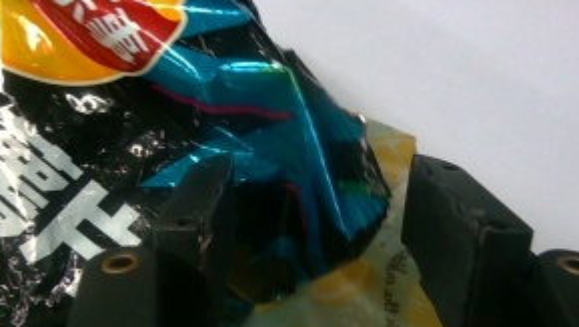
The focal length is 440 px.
Input: Kindly provide the distance between the point at (117, 145) and the point at (67, 7). I need it in centimeters. Round it. Answer in JSON.
Output: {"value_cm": 3}
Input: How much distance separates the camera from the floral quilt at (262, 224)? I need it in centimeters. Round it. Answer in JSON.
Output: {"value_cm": null}
Input: Any shiny blue-and-black crisp bag in view? Answer in JSON.
Output: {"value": true}
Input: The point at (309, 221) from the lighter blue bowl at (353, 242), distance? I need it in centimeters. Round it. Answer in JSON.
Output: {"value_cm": null}
